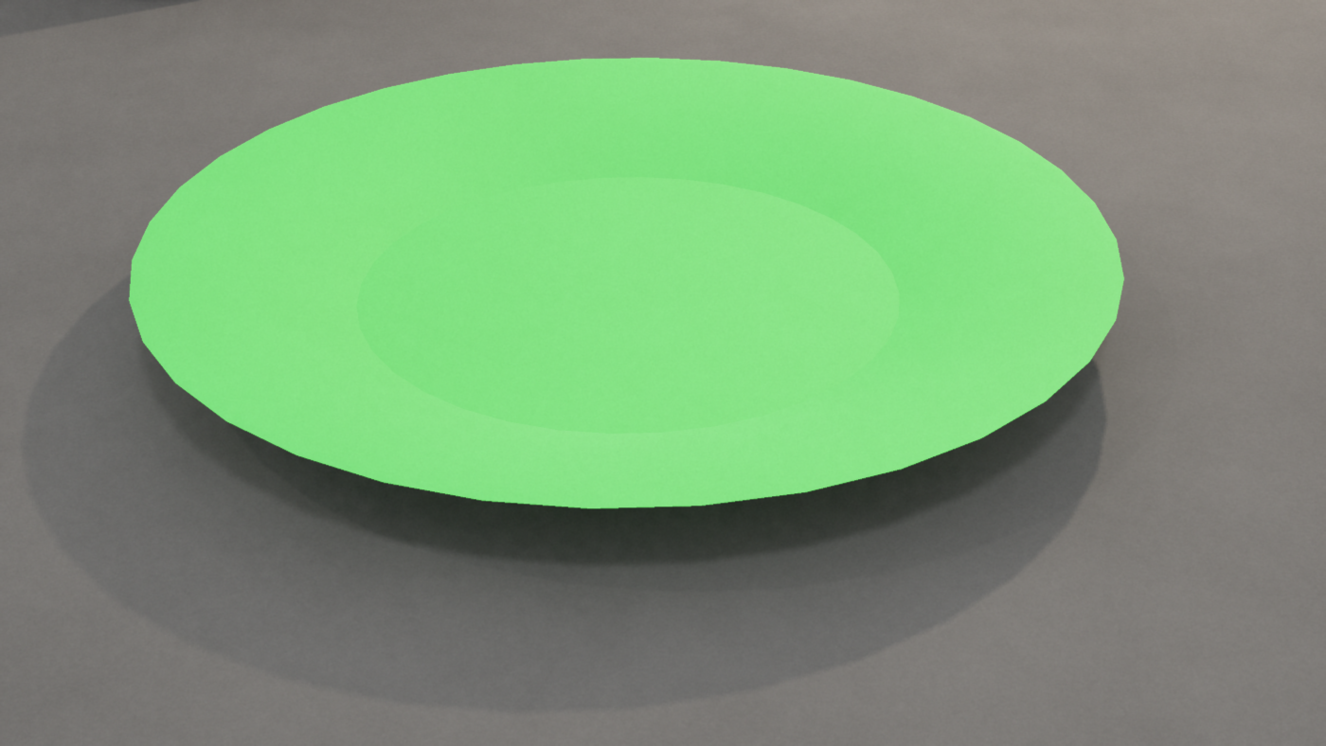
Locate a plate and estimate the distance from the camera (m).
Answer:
[626, 283], 0.349 m

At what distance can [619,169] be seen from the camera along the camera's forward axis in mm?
393

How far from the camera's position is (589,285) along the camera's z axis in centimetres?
34.8

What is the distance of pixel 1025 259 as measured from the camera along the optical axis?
1.110ft

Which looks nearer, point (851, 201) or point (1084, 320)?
point (1084, 320)

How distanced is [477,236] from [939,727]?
16.2cm

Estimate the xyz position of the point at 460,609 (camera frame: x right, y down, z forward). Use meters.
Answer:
(-0.030, 0.035, 0.268)

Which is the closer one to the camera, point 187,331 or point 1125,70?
point 187,331

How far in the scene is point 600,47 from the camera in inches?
18.60

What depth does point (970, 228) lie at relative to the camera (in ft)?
1.16

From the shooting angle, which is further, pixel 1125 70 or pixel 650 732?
pixel 1125 70

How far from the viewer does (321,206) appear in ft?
1.20

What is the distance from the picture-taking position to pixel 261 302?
0.33 meters

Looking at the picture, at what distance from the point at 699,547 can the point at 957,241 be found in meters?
0.10

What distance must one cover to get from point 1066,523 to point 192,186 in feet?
0.60

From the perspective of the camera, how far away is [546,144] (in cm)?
39.6

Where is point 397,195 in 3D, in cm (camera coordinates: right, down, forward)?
(-5.6, -3.7, 37.5)

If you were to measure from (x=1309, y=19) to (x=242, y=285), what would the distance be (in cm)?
31.1
